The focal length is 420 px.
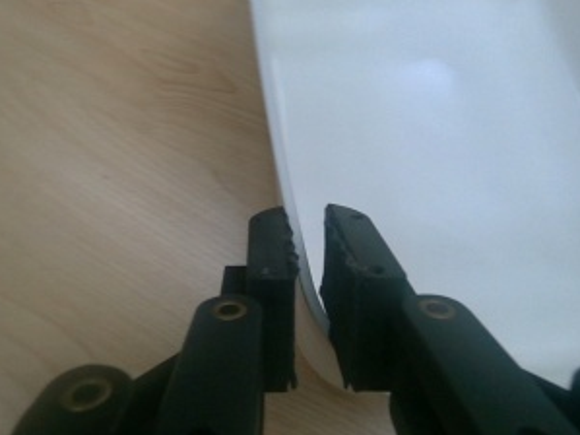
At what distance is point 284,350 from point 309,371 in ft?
0.358

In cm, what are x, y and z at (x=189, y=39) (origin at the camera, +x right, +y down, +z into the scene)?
(-6.0, -10.5, 24.5)

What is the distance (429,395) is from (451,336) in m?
0.010

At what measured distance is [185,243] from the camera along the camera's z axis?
196mm

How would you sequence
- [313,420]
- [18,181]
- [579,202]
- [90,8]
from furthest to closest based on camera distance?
[90,8], [579,202], [18,181], [313,420]

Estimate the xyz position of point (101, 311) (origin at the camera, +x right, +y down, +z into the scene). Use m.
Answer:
(-0.082, 0.041, 0.180)

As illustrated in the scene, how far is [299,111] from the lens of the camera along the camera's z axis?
0.225 metres

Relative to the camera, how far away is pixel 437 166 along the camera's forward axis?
0.227m

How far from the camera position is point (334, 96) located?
9.11 inches

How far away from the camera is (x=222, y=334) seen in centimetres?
6.5

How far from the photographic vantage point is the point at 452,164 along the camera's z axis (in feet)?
0.747

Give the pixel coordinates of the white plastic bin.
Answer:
(480, 131)

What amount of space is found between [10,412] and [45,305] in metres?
0.043

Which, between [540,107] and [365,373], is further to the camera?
[540,107]

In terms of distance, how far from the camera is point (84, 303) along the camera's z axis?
0.180 m

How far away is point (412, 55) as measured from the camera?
9.71 inches

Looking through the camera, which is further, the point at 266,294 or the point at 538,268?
the point at 538,268

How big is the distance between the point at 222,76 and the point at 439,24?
133 millimetres
